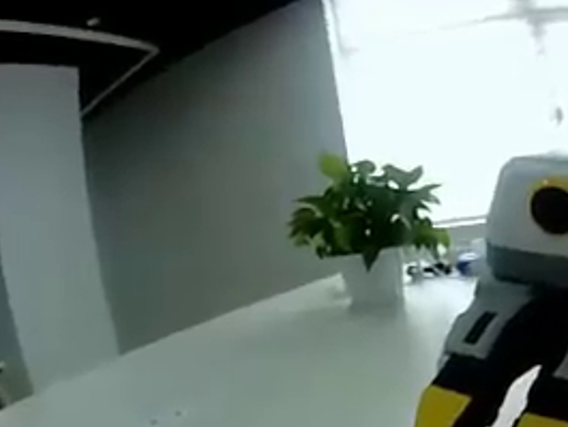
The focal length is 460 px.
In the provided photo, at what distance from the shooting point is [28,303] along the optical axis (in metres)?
2.524

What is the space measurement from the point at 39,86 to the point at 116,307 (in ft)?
6.622

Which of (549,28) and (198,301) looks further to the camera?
(198,301)

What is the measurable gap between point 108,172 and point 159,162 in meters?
0.666

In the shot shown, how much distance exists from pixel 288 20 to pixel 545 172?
2.883 m

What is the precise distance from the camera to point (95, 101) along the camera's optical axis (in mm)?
3592

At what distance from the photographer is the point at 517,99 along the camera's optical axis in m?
2.151

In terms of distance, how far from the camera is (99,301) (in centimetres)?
296.6

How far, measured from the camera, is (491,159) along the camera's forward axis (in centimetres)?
224.3

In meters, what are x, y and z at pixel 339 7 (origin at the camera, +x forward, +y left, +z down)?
(2.684, -0.280, -1.333)

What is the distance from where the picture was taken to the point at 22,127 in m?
2.653

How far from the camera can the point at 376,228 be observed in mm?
990

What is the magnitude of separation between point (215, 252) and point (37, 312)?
4.174ft

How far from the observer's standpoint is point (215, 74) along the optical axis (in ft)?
10.092

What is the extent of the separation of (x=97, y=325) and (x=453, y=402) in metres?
3.142

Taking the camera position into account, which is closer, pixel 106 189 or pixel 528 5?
pixel 528 5

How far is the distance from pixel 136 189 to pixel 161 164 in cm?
35.3

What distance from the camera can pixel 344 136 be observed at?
101.99 inches

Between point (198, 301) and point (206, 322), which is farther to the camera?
point (198, 301)

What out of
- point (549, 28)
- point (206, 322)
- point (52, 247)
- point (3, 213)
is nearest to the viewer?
point (206, 322)

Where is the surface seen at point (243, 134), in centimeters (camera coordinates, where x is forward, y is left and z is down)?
(296.0, 27.3, -52.7)

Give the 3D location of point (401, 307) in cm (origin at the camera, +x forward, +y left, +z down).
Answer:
(90.9, -24.5, 19.3)

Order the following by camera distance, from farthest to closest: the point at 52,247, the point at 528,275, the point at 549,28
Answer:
1. the point at 52,247
2. the point at 549,28
3. the point at 528,275
